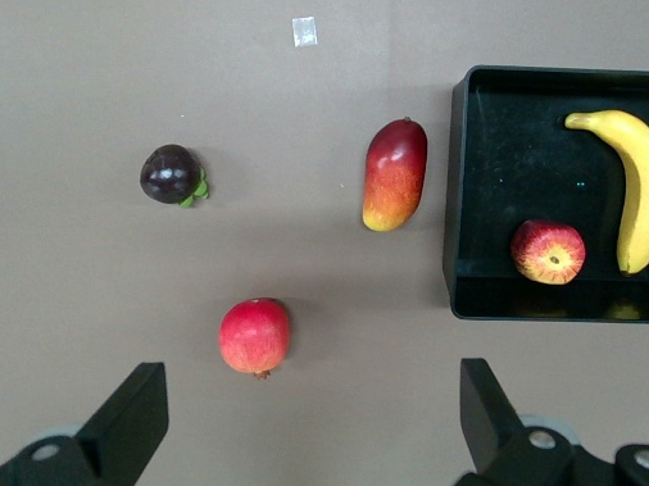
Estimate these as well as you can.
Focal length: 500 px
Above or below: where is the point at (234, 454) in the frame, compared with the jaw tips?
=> Below.
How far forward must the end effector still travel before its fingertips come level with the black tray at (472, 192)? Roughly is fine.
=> Approx. 16 inches.
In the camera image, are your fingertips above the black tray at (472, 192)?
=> No.
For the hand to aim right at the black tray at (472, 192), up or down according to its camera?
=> Up.
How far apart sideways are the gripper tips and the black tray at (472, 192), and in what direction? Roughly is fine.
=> Right 6 inches.
